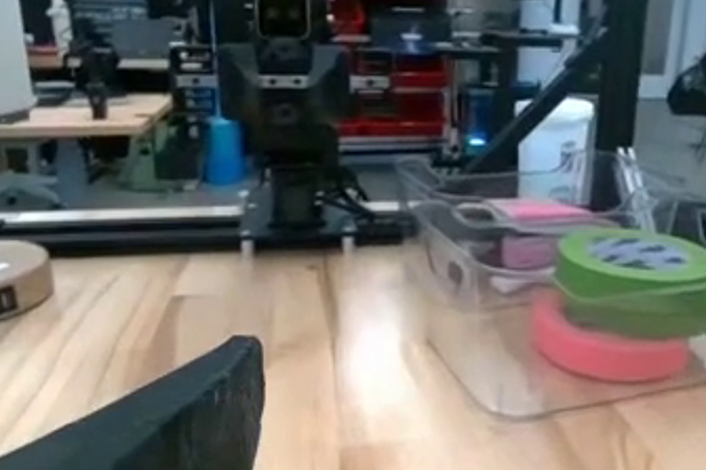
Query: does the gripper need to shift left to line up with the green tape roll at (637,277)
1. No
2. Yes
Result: 1
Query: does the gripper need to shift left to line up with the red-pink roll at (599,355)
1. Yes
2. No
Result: 2
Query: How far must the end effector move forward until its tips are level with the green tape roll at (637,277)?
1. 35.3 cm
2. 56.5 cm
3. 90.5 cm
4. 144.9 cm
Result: 1
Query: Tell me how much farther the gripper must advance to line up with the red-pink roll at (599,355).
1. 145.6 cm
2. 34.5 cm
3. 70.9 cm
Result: 2
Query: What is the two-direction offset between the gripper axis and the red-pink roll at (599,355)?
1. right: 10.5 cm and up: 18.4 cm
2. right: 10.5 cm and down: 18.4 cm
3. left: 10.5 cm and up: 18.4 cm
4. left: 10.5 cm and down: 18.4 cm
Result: 2
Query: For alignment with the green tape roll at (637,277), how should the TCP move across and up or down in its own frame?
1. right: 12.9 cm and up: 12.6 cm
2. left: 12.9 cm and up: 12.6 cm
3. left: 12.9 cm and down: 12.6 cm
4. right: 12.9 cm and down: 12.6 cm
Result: 4
